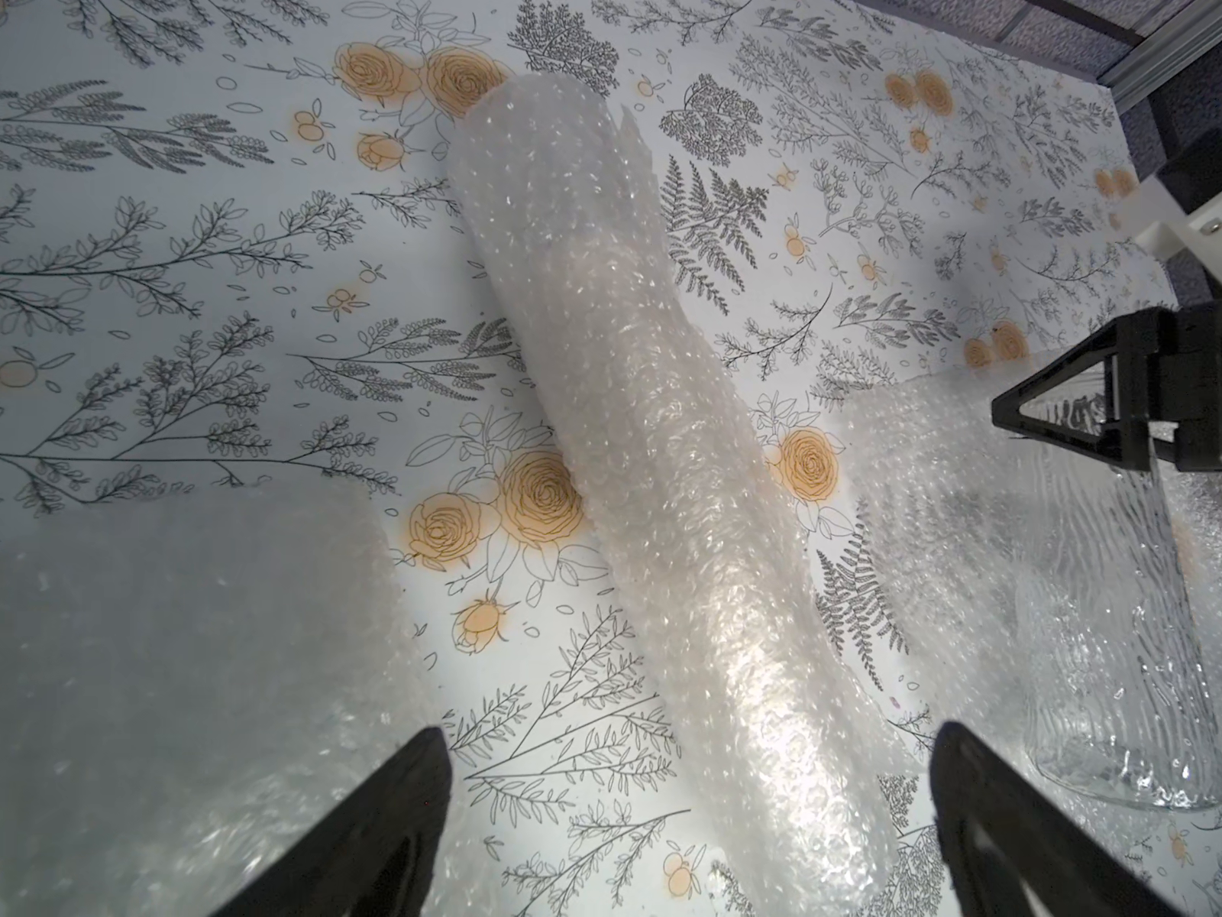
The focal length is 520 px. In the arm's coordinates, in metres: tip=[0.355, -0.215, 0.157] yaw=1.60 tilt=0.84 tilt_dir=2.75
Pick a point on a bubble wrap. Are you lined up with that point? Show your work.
Bubble wrap: at (780, 727)
Where the gripper would land, going straight down: (548, 674)
Error right in the image ~ 0.071 m
Error up in the image ~ -0.015 m
Image right, in the arm's axes = (cos(yaw), sin(yaw)) = (cos(1.60), sin(1.60)) = (-0.029, 1.000)
Image up, in the arm's axes = (-sin(yaw), cos(yaw)) = (-1.000, -0.029)
Move = error right * image right + error up * image up = 0.071 * (-0.029, 1.000) + (-0.015) * (-1.000, -0.029) = (0.013, 0.071) m
New position = tip + move = (0.355, -0.215) + (0.013, 0.071) = (0.368, -0.144) m
Length of the move = sqrt(0.013**2 + 0.071**2) = 0.072 m
Lined up (within 0.02 m)? 0.072 >= 0.02, so no
